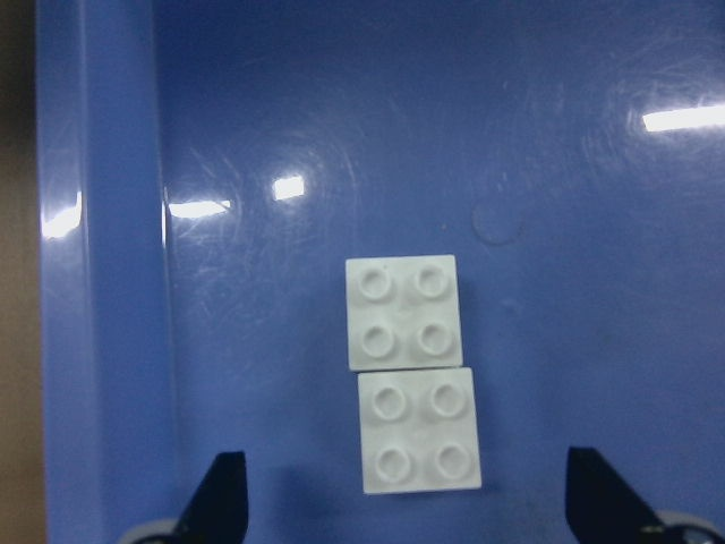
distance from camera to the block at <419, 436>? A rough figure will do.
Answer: 14 cm
